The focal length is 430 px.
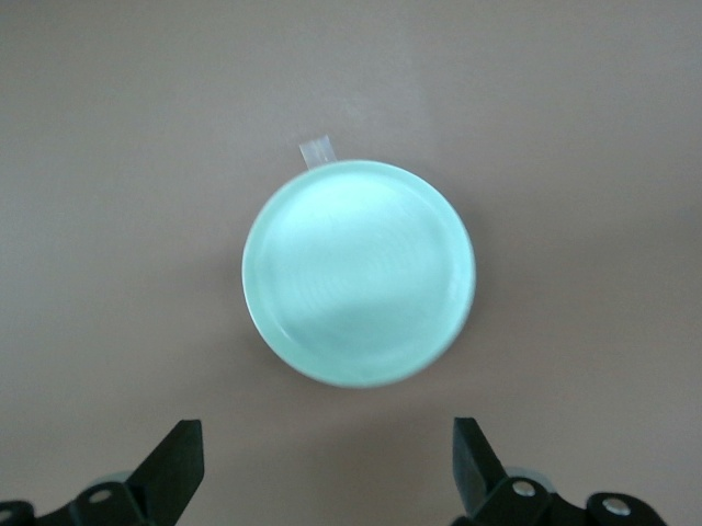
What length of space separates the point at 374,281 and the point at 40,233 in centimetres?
27.2

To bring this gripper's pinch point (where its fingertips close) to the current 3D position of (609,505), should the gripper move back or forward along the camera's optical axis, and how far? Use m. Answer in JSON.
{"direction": "back", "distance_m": 0.069}

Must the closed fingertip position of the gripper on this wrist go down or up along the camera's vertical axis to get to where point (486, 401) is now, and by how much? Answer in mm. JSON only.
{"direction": "down", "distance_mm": 58}

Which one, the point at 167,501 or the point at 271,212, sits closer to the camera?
the point at 167,501

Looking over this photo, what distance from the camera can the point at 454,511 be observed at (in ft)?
1.32

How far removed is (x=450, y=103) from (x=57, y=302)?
0.36 m

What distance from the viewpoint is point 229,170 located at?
33.3 cm

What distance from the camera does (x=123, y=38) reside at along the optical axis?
0.31 metres

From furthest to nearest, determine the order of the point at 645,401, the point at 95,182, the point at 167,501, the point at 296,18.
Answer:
the point at 645,401 > the point at 95,182 > the point at 296,18 > the point at 167,501

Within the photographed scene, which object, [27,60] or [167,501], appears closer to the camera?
[167,501]

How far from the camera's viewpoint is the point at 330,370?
36.6cm

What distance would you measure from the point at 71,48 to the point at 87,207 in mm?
116

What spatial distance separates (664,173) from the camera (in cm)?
34.2

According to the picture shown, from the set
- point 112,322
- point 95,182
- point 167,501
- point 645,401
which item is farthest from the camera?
point 645,401

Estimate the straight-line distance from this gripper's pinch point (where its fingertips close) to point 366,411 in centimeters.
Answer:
22.7

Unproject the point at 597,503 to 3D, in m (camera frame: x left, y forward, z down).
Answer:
(-0.056, 0.097, 0.054)

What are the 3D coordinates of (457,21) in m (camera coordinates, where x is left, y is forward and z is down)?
(-0.077, 0.314, -0.184)

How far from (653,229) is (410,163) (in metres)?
0.21

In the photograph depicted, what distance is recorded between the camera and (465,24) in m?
0.32

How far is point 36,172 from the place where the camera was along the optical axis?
328 mm

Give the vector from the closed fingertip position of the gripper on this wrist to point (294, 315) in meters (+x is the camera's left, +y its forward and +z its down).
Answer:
(0.040, 0.192, -0.023)

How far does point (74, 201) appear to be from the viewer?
33.3 centimetres

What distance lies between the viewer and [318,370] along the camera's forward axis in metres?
0.36

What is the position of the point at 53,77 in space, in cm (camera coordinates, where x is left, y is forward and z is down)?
(22.4, 31.4, -14.2)

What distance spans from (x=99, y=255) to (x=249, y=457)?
0.22 metres

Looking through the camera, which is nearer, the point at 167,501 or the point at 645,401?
the point at 167,501
